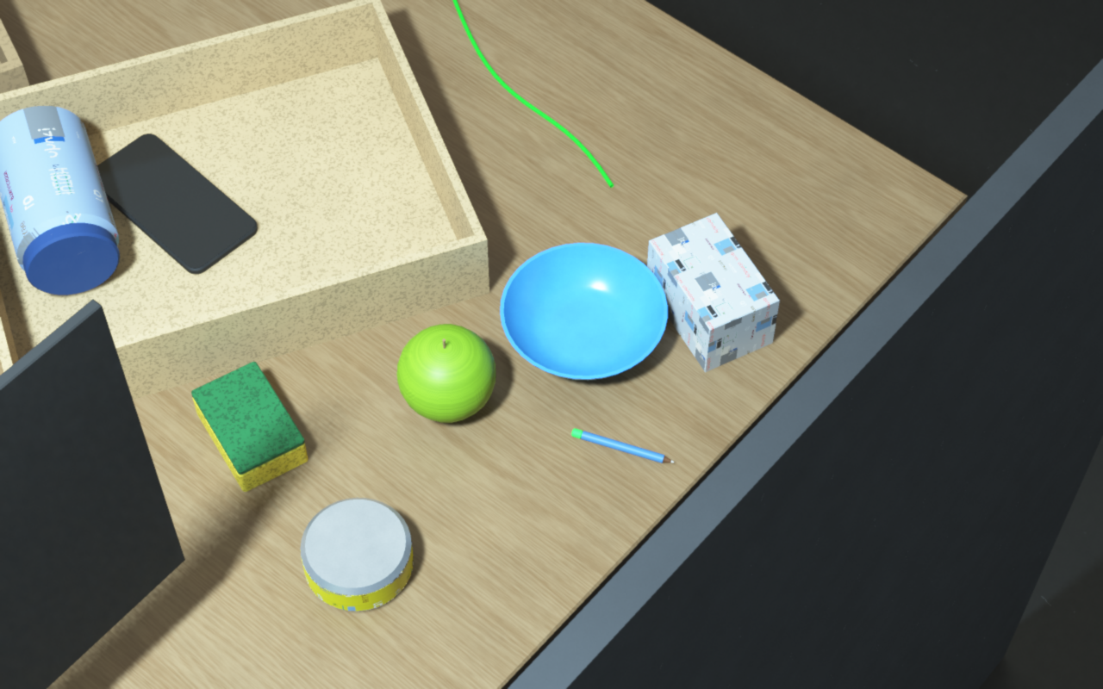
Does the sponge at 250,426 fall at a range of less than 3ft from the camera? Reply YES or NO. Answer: NO
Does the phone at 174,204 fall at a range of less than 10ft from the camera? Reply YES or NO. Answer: YES
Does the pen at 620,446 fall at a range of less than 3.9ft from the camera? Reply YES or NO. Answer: NO
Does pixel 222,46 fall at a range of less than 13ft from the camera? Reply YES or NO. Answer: YES
